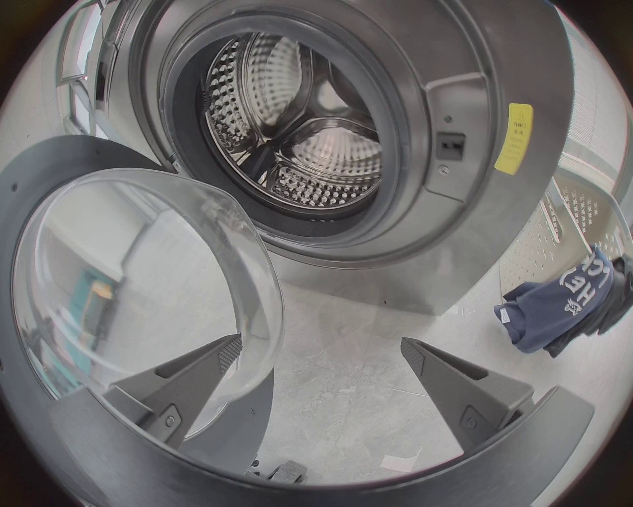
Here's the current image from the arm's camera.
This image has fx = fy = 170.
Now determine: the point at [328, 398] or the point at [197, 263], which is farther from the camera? the point at [197, 263]
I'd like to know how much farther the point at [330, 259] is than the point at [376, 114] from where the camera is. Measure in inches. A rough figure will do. approximately 9 inches
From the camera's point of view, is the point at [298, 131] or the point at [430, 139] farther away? the point at [298, 131]
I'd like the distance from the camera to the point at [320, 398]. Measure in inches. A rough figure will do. approximately 16 inches
